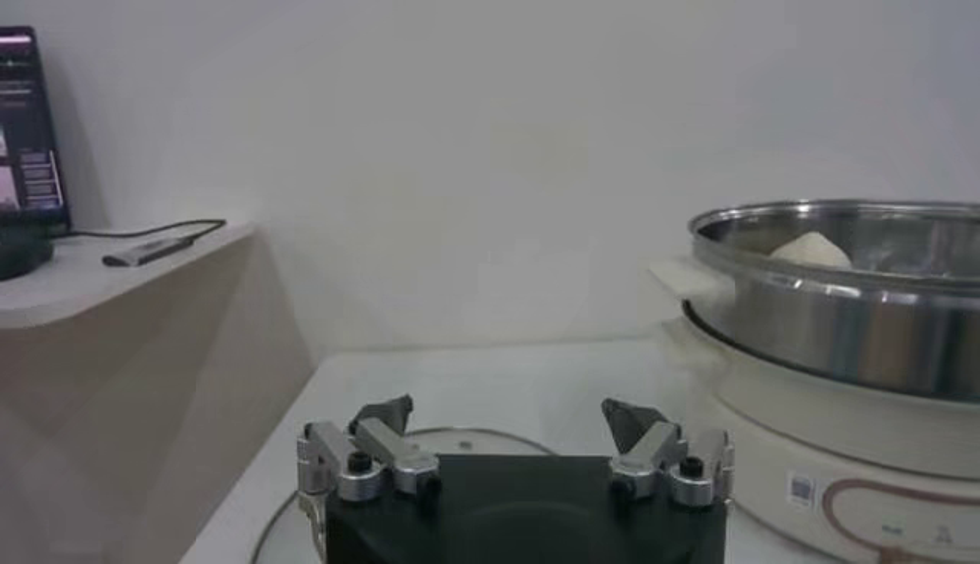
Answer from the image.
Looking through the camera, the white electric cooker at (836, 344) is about 32 centimetres away.
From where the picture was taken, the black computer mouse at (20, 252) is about 48 centimetres away.
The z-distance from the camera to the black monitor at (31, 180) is 66 centimetres.
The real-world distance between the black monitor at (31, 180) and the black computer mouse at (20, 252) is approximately 26 centimetres.
